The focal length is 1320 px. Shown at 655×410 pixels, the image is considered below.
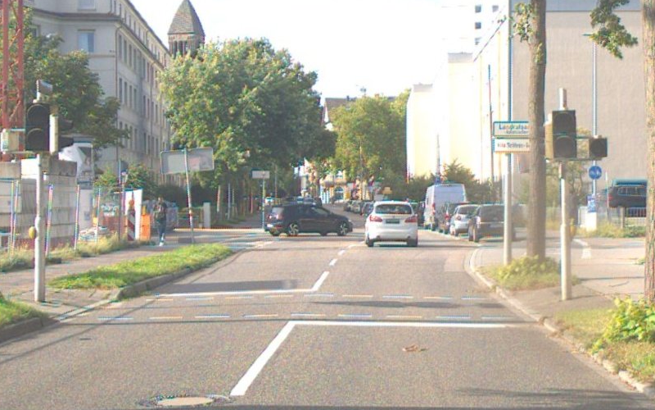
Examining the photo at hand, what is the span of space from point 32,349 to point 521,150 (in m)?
17.6

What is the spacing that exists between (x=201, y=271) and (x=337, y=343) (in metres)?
19.6

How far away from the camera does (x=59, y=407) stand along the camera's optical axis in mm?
10918

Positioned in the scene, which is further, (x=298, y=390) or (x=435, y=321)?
(x=435, y=321)

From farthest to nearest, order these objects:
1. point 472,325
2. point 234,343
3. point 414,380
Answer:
point 472,325
point 234,343
point 414,380

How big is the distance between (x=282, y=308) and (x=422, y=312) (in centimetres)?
232

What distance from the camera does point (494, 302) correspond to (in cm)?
2336

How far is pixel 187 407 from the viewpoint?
10.7 meters

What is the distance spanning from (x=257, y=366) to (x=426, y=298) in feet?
36.7

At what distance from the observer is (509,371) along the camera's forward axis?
1319 cm

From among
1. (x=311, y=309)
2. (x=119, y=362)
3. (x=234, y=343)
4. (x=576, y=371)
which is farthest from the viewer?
(x=311, y=309)

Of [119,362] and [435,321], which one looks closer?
[119,362]

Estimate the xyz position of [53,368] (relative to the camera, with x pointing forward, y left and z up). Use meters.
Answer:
(13.84, 2.83, -1.61)

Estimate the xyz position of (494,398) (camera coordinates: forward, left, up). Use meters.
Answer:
(11.17, -1.42, -1.57)

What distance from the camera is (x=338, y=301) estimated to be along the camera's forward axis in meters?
23.1

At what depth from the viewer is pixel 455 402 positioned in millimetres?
10924

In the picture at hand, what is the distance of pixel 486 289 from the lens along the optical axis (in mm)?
26498

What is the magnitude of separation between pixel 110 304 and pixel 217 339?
7.50m

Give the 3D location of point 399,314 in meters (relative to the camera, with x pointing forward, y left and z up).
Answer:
(20.45, -1.12, -1.61)

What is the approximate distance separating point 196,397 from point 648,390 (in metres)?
3.93

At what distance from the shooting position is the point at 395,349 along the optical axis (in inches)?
596

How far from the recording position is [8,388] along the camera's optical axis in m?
12.3

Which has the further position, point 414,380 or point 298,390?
point 414,380
